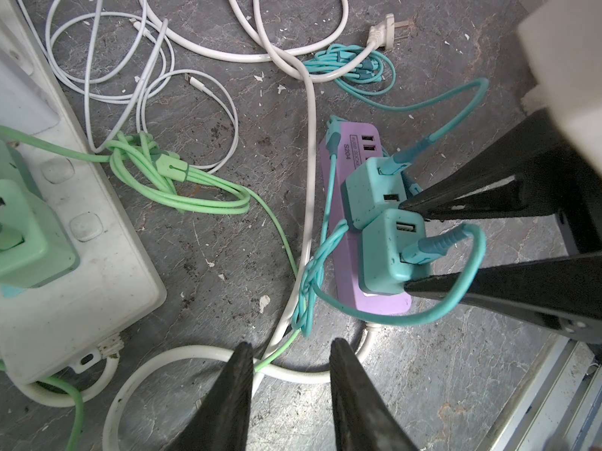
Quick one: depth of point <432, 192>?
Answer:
14.2 centimetres
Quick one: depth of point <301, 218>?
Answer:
22.8 centimetres
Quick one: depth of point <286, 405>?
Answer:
19.1 centimetres
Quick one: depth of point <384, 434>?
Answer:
6.3 centimetres
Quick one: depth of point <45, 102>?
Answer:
15.1 centimetres
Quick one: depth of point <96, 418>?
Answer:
16.0 centimetres
